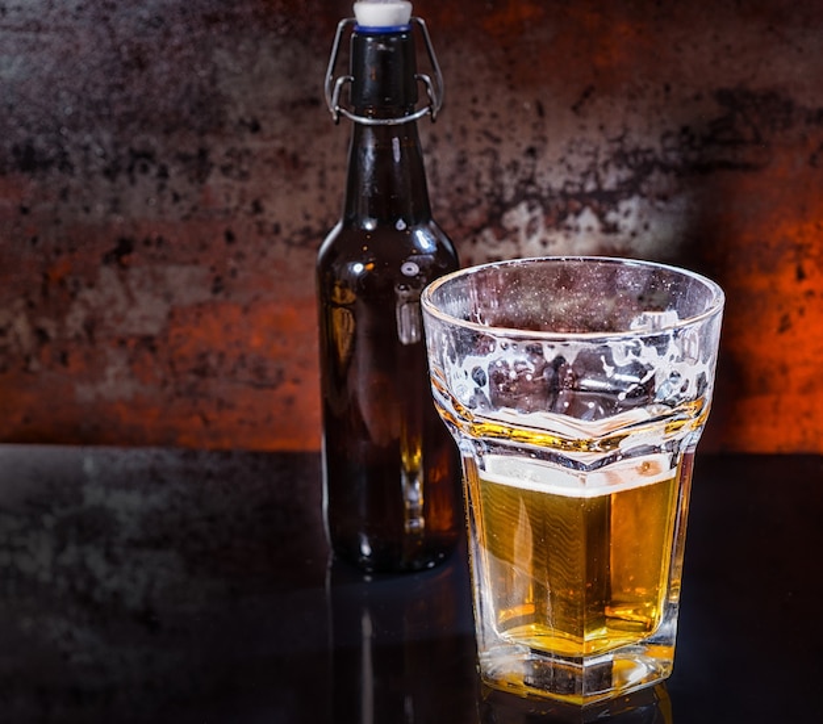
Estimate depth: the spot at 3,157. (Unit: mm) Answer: 939 mm.
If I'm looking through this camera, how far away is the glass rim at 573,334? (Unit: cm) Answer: 69.8 cm.
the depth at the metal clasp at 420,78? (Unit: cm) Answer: 79.7 cm.
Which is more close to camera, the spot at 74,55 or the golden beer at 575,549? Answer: The golden beer at 575,549.
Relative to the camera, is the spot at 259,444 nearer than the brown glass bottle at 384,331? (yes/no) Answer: No.
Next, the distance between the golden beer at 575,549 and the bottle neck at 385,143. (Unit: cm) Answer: 18.4 cm.
